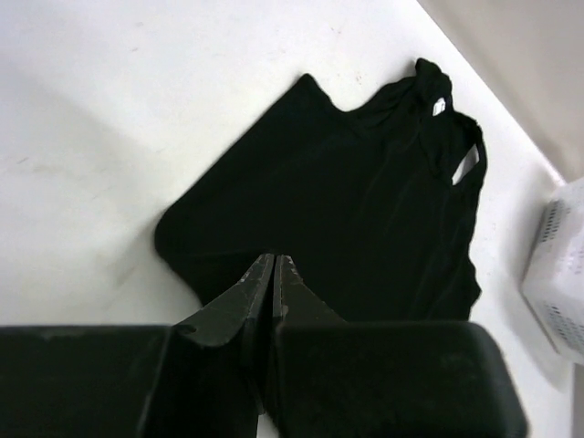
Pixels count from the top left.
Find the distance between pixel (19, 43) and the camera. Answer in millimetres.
248
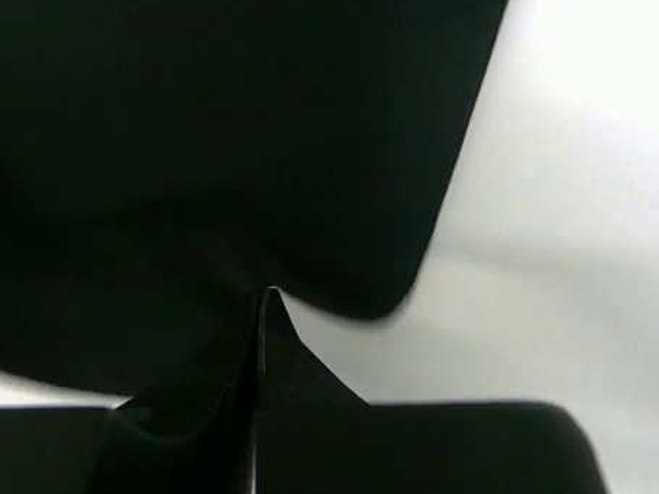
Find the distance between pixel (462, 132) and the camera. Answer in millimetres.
218
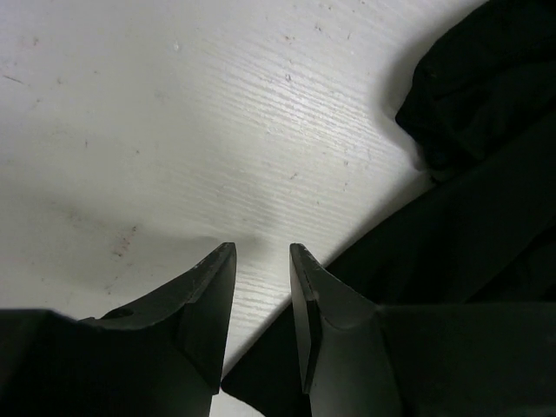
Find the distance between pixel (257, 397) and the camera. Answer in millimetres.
183
